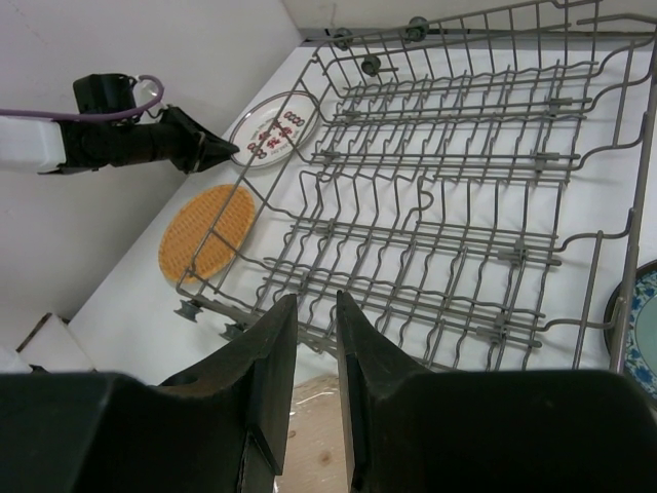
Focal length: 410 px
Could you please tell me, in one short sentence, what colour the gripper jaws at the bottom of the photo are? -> The gripper jaws are black.
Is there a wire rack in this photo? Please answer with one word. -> Yes
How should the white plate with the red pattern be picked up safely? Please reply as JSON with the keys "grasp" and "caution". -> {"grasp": "Pinch the plate gently by its rim", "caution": "Lift it slowly and avoid knocking it against the wire rack"}
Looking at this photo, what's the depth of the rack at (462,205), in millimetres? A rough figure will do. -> 466 mm
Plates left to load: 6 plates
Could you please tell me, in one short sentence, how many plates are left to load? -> There are 6 plates left to load.
